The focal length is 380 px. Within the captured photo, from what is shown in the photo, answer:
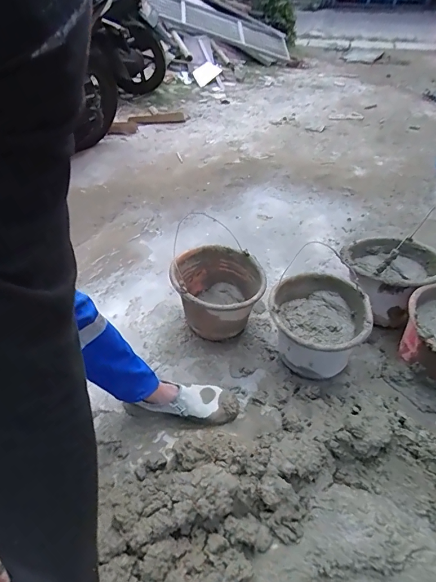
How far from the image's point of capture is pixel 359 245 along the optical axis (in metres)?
1.351

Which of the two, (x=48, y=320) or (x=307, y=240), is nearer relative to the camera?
(x=48, y=320)

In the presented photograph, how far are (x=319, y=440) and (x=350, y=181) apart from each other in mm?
1785

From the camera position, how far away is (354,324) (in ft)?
3.387

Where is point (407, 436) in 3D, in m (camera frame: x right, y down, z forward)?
(0.424, 0.326, 0.859)

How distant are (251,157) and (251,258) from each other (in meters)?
1.318

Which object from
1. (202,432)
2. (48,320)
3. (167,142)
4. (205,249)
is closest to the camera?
(48,320)

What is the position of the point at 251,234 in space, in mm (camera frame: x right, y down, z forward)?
(147, -245, 1682)

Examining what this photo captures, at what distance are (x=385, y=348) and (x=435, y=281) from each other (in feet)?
0.787

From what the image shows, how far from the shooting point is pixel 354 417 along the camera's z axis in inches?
34.82

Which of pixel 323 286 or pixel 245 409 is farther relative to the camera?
pixel 323 286

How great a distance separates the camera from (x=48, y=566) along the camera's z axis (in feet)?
0.931

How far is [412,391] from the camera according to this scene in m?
1.030

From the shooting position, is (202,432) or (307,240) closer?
(202,432)

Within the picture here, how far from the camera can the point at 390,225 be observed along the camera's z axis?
1806 mm

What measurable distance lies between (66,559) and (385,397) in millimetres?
880

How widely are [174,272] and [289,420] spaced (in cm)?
50.3

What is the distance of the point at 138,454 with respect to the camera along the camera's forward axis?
913 mm

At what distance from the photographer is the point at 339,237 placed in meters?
1.687

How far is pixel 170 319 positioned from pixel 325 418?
1.926ft

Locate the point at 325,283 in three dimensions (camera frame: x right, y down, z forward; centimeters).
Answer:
(31.7, -2.2, 112.8)

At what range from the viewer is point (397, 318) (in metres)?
1.164

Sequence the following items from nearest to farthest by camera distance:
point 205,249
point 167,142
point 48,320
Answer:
point 48,320
point 205,249
point 167,142
